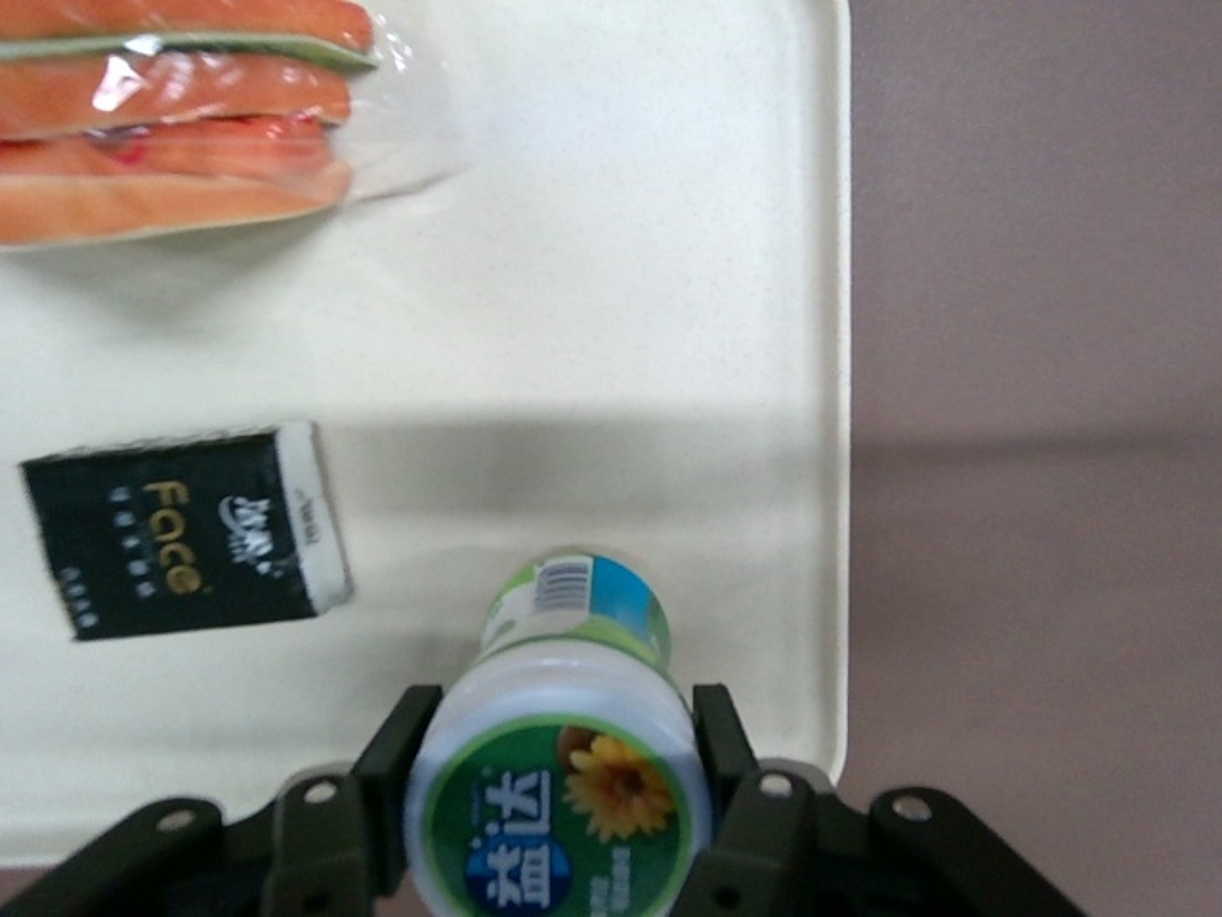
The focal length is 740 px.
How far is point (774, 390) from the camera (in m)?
0.213
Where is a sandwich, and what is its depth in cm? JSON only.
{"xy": [182, 115], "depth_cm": 15.0}
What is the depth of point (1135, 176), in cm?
19.9
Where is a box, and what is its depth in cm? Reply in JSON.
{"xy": [184, 530], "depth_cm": 19.5}
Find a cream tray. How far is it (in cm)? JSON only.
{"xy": [631, 287], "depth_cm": 20.7}
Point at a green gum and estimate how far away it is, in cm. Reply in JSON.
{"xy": [564, 734], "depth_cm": 12.3}
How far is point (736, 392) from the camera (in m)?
0.213
